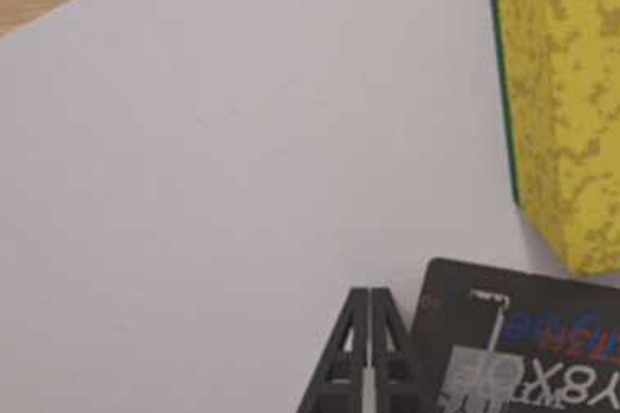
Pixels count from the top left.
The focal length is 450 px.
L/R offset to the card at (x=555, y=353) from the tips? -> Right by 5.4 centimeters.
